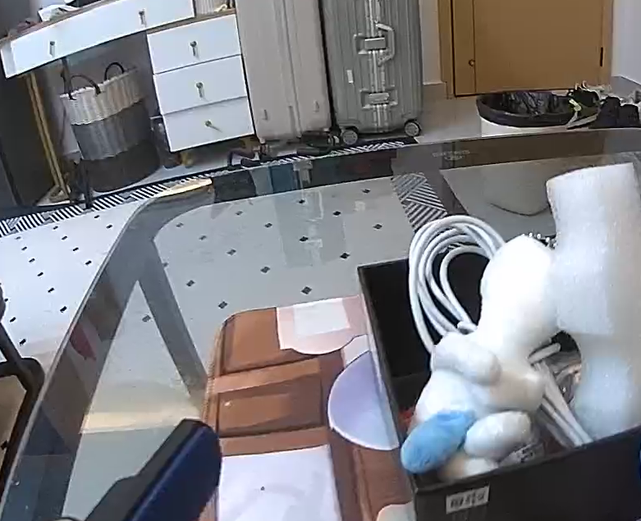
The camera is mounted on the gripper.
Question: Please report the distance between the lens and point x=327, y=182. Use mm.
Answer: 530 mm

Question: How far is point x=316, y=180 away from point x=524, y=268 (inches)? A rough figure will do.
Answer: 16 in

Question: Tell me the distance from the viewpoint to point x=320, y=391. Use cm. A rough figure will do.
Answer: 27 cm

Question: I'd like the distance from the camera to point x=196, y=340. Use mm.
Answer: 328 mm

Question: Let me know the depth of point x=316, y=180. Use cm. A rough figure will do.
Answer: 54 cm

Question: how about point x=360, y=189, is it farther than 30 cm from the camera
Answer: yes

